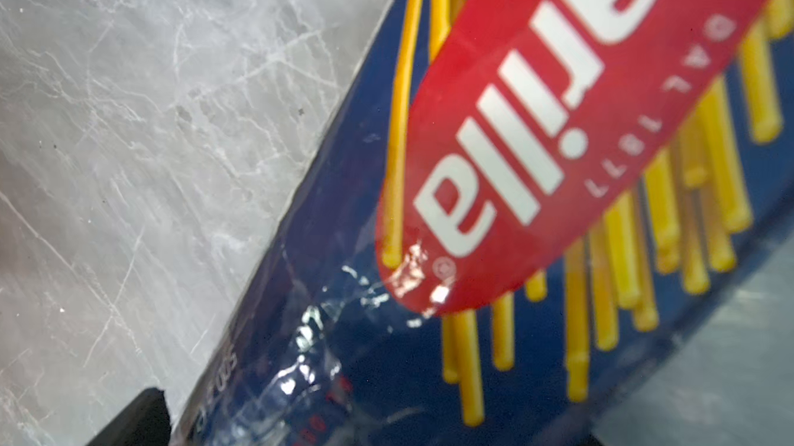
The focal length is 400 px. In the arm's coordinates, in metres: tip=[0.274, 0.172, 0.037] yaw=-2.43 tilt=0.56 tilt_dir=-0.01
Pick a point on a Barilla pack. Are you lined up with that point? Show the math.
Barilla pack: at (652, 38)
Spot straight below the gripper: (344, 409)
Offset right in the image ≈ 0.051 m
Offset up in the image ≈ 0.072 m
Image right, in the arm's axes = (cos(yaw), sin(yaw)) = (cos(-2.43), sin(-2.43)) = (-0.757, -0.653)
Image up, in the arm's axes = (-sin(yaw), cos(yaw)) = (0.653, -0.757)
Move = offset right × image right + offset up × image up = 0.051 × (-0.757, -0.653) + 0.072 × (0.653, -0.757) = (0.008, -0.088) m
Target = tip + move = (0.274, 0.172) + (0.008, -0.088) = (0.282, 0.084) m
Length of the move = √(0.008² + (-0.088)²) = 0.088 m
Lined up (within 0.02 m)? 0.088 ≥ 0.02, so no
